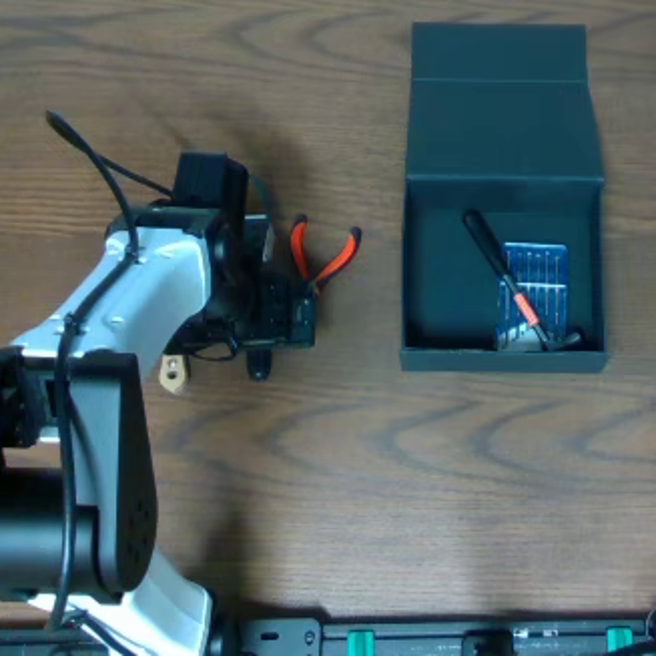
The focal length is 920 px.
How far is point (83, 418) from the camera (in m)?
0.455
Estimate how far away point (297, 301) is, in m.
0.848
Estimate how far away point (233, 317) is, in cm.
77.7
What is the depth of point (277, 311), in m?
0.825
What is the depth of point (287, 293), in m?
0.829
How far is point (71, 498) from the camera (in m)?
0.455
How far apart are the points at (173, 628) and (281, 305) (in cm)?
29.6
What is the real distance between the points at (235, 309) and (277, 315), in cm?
5.9
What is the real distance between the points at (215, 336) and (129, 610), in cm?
31.3
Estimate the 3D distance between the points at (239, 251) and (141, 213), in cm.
8.3
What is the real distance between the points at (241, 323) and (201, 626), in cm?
25.1
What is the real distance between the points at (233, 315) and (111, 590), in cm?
33.3
